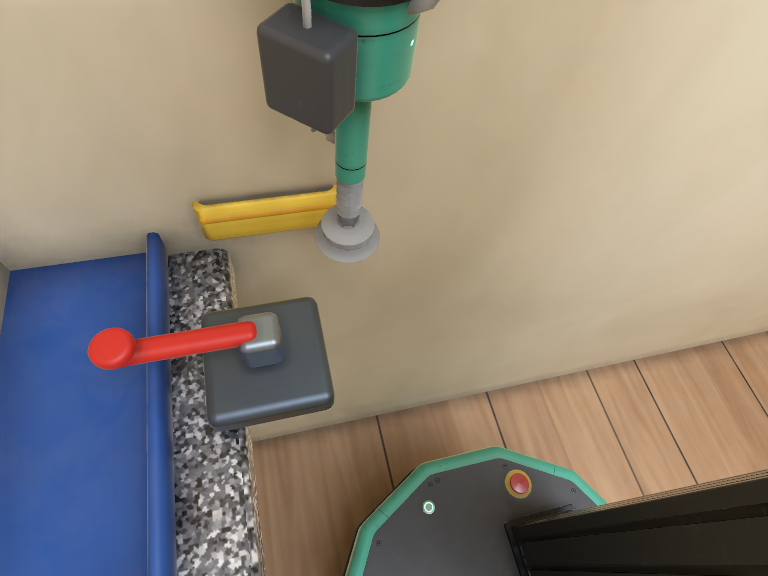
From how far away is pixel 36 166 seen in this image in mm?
322

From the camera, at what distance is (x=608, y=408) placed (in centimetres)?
119.6

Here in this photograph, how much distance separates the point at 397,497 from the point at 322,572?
11.76 inches

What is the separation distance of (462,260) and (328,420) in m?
0.63

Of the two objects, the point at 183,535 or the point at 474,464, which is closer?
the point at 183,535

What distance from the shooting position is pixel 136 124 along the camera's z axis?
312 mm

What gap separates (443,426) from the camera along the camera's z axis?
1.14 meters

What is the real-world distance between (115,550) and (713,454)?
51.68 inches

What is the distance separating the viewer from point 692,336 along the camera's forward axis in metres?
1.20

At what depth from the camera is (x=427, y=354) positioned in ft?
2.76

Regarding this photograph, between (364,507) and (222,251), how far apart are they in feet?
2.57

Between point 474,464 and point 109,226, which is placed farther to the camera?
point 474,464

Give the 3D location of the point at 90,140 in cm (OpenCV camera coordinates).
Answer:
(-19.2, -9.7, 31.4)

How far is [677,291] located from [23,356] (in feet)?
3.11

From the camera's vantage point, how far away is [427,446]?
1109 mm

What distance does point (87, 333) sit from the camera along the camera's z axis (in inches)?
15.10

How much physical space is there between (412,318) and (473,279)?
0.371 feet

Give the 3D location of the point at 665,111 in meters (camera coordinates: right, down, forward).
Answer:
(0.250, -0.156, 0.426)

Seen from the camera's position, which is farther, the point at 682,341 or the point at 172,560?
the point at 682,341

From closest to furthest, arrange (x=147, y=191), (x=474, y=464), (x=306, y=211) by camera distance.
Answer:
(x=147, y=191) < (x=306, y=211) < (x=474, y=464)

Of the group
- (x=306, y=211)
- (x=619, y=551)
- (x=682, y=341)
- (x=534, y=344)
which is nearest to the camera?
(x=306, y=211)

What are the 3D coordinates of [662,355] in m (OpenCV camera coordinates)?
(0.745, 0.181, 1.285)

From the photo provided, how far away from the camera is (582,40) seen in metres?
0.34
